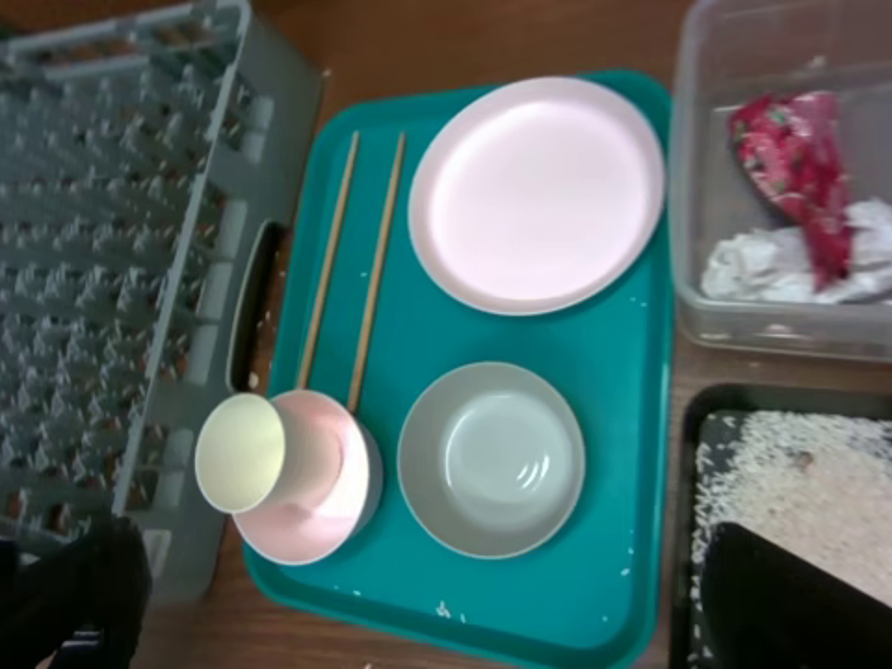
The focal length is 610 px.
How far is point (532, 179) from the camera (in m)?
0.46
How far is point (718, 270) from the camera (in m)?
0.36
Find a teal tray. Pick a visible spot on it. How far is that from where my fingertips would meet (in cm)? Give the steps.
Where the fingertips would meet: at (420, 553), depth ≈ 9.5 cm
Teal tray: at (552, 606), depth ≈ 38.4 cm
Ahead = object depth - fingertip depth = 38.4 - 9.5 = 28.9 cm
Right of the fingertips ≈ 8.4 cm
Down from the fingertips ≈ 14.1 cm
Total distance = √(ahead² + right² + down²) = √(28.9² + 8.4² + 14.1²) = 33.2 cm
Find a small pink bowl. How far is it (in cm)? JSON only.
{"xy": [292, 532], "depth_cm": 42.8}
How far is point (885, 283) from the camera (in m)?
0.33
